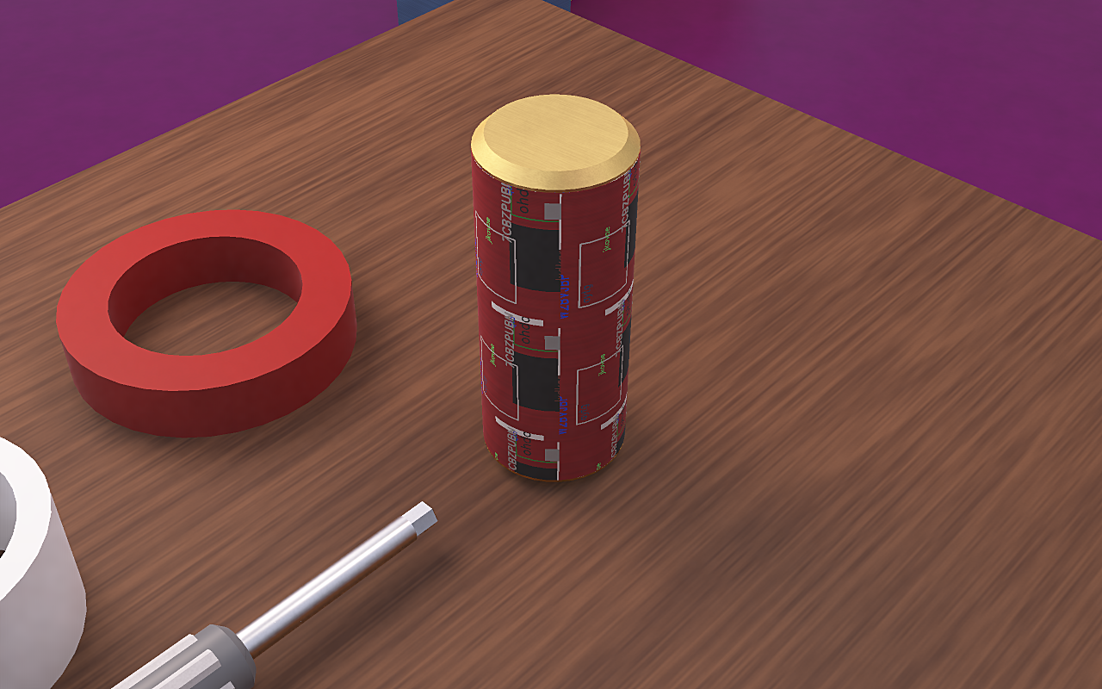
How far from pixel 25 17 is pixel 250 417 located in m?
2.284

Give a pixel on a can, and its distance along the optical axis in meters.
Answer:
[554, 282], 0.416 meters

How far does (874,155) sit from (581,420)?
0.268m

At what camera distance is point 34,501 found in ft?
1.342

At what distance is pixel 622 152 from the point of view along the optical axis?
403 mm

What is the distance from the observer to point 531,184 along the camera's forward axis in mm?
395

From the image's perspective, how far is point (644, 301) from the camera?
0.561 m

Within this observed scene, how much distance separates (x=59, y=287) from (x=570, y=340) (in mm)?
256

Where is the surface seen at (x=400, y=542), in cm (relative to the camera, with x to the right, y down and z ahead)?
(-5.0, 6.6, 44.1)

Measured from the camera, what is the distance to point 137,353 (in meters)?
0.498

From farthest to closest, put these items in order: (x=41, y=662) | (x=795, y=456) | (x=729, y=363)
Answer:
(x=729, y=363) → (x=795, y=456) → (x=41, y=662)

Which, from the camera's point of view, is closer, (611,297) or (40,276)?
(611,297)

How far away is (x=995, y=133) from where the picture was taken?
2202 mm

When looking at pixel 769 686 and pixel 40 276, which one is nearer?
pixel 769 686

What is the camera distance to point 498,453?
0.479 meters

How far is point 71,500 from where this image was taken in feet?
1.555

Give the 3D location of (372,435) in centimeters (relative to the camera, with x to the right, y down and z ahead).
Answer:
(-6.7, 3.4, 50.0)

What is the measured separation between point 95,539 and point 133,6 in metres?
2.292
